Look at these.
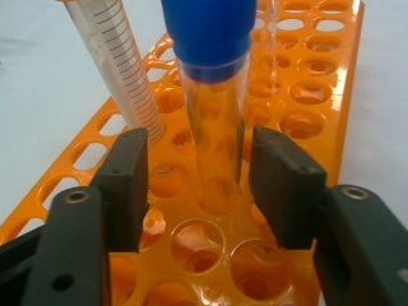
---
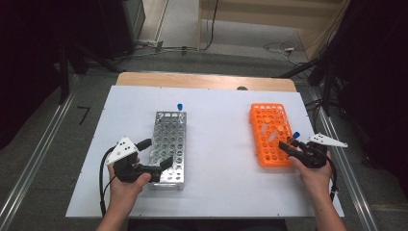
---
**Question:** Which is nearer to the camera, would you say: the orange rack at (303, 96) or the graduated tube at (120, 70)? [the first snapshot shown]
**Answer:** The graduated tube

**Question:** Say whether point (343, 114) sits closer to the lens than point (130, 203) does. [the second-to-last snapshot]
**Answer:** No

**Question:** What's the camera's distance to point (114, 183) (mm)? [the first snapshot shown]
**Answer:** 68 mm

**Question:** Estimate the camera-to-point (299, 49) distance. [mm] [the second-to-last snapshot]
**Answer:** 163 mm

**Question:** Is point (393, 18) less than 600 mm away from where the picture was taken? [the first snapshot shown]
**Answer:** Yes

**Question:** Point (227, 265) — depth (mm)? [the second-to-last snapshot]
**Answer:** 91 mm

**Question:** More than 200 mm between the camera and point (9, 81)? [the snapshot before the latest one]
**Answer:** Yes

